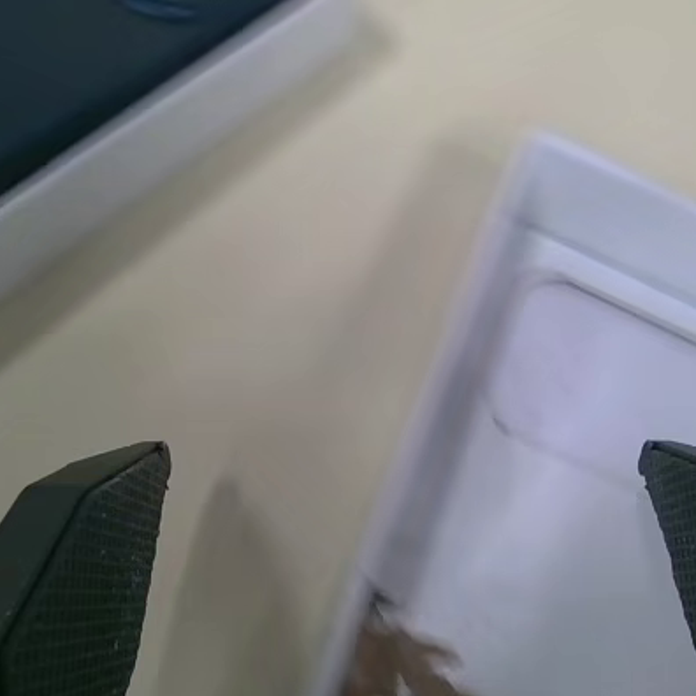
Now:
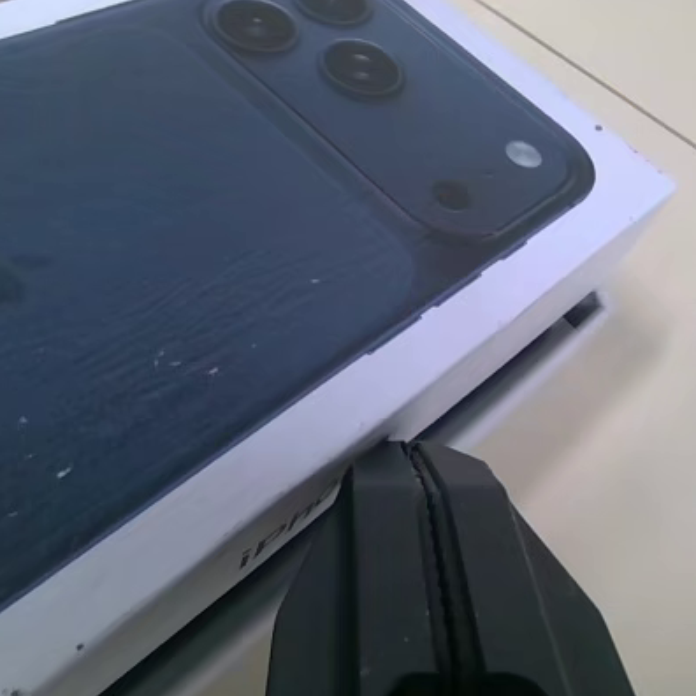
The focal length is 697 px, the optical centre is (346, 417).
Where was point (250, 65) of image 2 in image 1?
out of view
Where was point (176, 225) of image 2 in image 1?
out of view
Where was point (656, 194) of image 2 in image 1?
out of view
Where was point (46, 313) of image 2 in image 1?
out of view
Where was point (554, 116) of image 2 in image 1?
out of view
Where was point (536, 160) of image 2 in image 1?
out of view
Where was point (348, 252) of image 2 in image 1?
out of view
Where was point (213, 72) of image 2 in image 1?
out of view
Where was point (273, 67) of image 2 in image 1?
out of view
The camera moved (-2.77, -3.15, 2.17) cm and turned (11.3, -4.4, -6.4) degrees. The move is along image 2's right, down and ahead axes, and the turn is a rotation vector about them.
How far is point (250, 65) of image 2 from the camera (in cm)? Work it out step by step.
Same point in image 1: out of view, so can't triangulate
Depth ≈ 11.9 cm
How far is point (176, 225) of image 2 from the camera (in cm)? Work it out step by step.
Same point in image 1: out of view, so can't triangulate
Depth ≈ 9.8 cm
